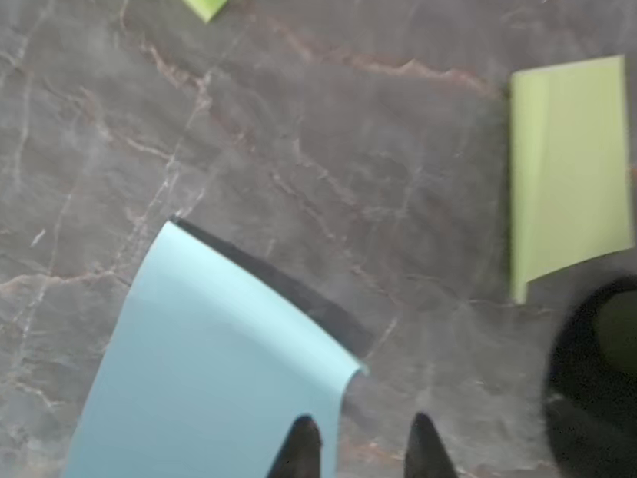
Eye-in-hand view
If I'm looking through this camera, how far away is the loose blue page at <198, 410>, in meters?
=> I'd estimate 0.163 meters.
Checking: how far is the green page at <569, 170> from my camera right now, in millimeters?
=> About 192 millimeters.
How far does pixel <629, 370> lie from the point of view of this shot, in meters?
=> About 0.185 meters from the camera.
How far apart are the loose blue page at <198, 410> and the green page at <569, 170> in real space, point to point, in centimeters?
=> Best guess: 15.2 centimeters.
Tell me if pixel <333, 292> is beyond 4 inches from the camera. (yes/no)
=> Yes.
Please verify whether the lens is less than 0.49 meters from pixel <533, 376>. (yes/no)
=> Yes.
